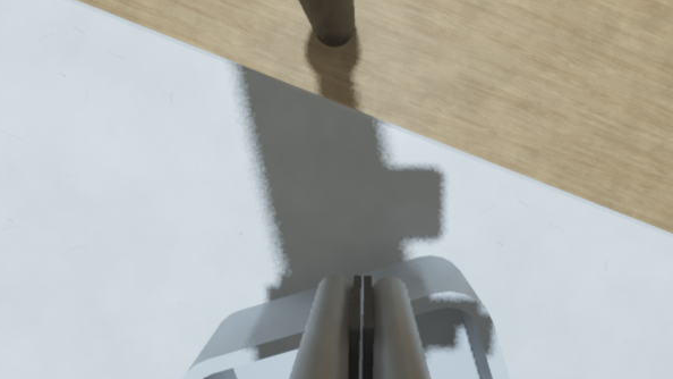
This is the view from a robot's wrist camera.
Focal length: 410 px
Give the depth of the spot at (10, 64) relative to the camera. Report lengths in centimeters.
22 cm
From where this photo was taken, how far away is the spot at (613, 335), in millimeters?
220 mm
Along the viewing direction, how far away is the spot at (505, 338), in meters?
0.22 m
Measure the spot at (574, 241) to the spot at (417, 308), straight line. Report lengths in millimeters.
101 mm
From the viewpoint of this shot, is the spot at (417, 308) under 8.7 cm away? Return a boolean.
false
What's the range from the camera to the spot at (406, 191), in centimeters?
21 cm
